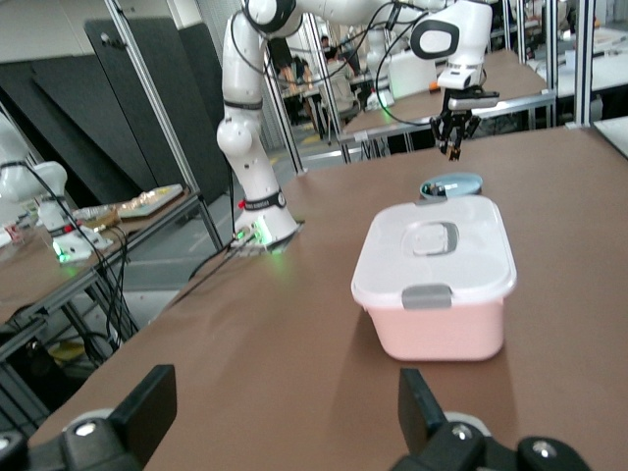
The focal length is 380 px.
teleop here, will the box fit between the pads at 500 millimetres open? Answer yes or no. Yes.
